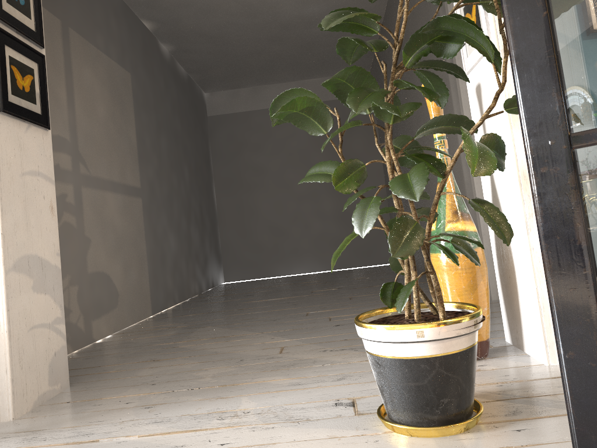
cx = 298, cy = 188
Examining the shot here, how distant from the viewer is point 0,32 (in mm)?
2109

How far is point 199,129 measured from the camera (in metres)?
7.49

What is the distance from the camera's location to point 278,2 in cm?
538

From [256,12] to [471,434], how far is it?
5010mm

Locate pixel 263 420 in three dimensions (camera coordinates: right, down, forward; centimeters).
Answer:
(-11, 72, 159)

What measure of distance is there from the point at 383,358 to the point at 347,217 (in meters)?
6.55

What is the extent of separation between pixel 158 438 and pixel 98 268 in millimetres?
2417

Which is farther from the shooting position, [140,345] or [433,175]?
[433,175]

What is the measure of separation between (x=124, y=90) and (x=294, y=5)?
2.03m

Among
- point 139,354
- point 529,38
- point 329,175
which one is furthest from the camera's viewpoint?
point 139,354

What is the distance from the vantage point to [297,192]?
7988 millimetres

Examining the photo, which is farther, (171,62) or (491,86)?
(171,62)

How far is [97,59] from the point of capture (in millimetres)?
4169

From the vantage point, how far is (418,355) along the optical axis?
1317 mm

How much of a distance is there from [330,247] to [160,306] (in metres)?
3.48

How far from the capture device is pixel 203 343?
9.87 ft

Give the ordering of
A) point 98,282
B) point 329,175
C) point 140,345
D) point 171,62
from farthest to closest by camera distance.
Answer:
point 171,62, point 98,282, point 140,345, point 329,175

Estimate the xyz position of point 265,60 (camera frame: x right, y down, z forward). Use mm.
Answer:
(-450, -1753, 7048)

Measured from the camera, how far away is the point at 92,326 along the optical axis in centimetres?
353

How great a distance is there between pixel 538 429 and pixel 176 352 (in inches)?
79.6

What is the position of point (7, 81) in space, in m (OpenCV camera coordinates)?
(-1.19, -0.44, 2.12)

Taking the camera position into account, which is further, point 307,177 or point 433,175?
point 433,175

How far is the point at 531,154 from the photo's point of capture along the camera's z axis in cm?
97
